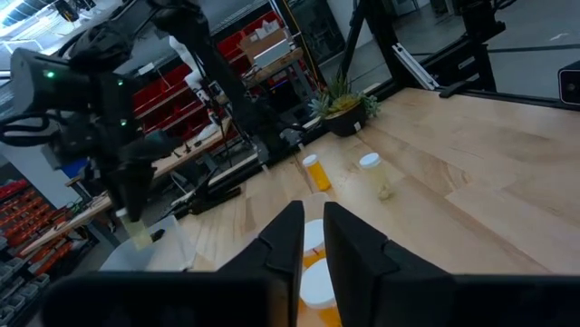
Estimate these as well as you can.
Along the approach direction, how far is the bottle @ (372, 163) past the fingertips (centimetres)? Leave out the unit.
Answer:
26.6
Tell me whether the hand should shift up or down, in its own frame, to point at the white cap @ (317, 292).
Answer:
down
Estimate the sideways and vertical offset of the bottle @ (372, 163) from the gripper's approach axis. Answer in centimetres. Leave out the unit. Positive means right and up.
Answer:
[9.3, -7.1]
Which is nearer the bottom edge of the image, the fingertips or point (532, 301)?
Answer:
point (532, 301)
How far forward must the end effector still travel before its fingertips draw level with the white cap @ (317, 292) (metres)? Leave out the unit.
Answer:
0.081
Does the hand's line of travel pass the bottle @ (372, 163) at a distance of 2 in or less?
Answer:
no
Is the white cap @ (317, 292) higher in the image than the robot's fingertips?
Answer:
no
